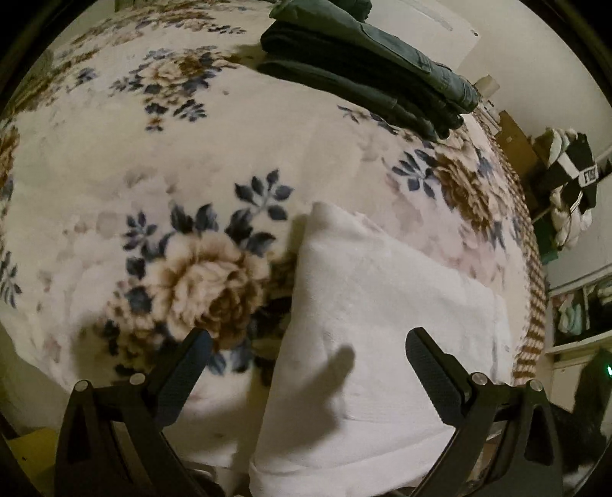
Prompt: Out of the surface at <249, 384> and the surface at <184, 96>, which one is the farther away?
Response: surface at <184, 96>

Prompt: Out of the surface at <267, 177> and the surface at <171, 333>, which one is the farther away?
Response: surface at <267, 177>

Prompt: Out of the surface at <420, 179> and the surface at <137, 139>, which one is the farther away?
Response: surface at <420, 179>

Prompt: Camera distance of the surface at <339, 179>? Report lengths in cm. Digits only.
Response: 22.0

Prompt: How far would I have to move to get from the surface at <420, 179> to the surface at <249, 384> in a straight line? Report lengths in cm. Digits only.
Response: 29.0

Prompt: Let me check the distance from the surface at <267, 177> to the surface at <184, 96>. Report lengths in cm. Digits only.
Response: 16.1

